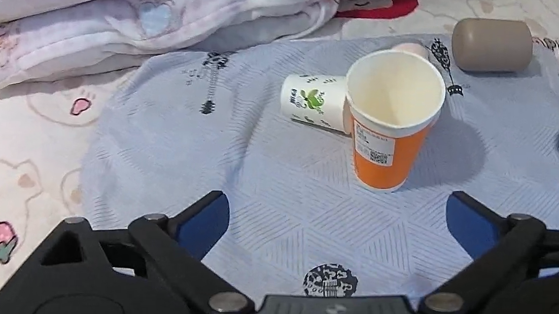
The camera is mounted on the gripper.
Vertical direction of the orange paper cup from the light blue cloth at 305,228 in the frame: up
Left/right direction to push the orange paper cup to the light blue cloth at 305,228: left.
